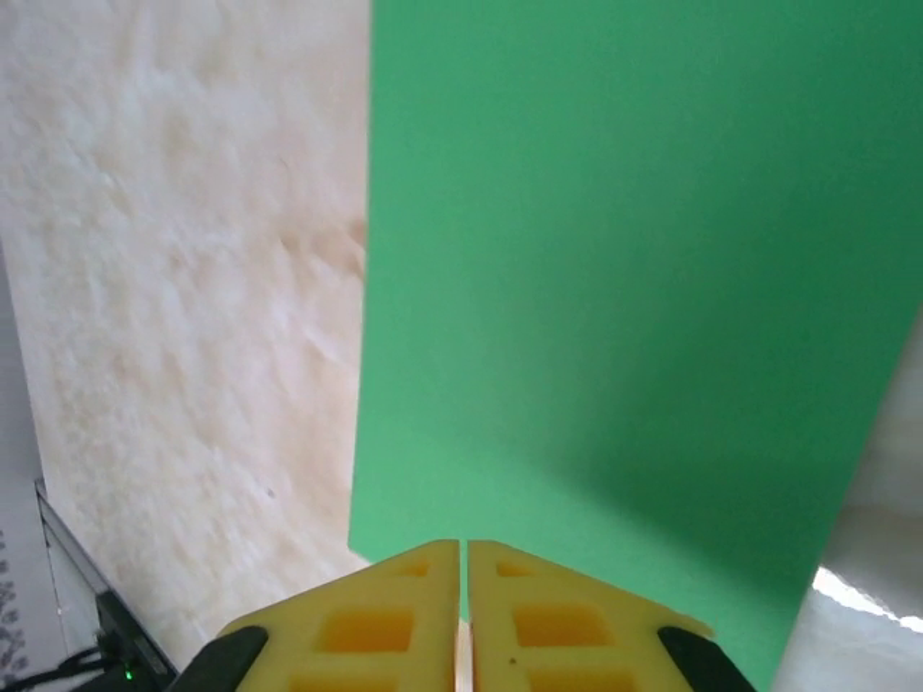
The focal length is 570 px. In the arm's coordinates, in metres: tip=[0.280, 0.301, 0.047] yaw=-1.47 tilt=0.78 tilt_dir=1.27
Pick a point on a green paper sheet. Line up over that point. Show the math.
Green paper sheet: at (645, 231)
Spot straight below the gripper: (586, 492)
Offset right in the image ≈ 0.012 m
Offset up in the image ≈ 0.054 m
Image right, in the arm's axes = (cos(yaw), sin(yaw)) = (cos(-1.47), sin(-1.47)) = (0.101, -0.995)
Image up, in the arm's axes = (-sin(yaw), cos(yaw)) = (0.995, 0.101)
Move = offset right * image right + offset up * image up = 0.012 * (0.101, -0.995) + 0.054 * (0.995, 0.101) = (0.055, -0.006) m
Goal = tip + move = (0.280, 0.301) + (0.055, -0.006) = (0.335, 0.295) m
Distance to move = sqrt(0.055^2 + (-0.006)^2) = 0.055 m
Lined up before the move (within 0.02 m)? 0.055 >= 0.02, so no
